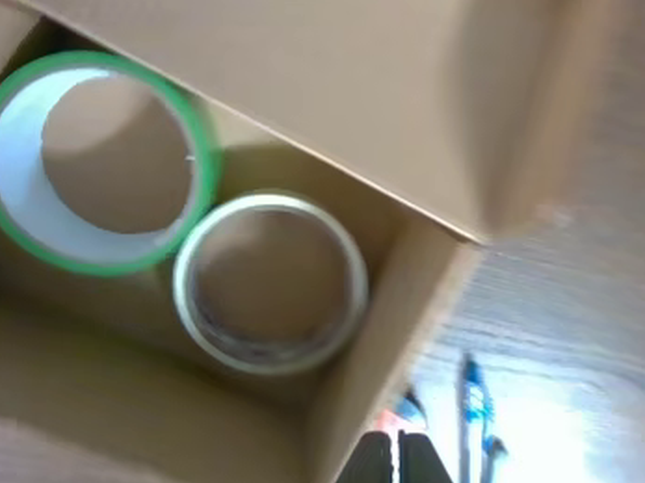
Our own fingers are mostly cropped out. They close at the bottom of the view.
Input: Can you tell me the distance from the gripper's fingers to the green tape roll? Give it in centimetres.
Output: 23.2
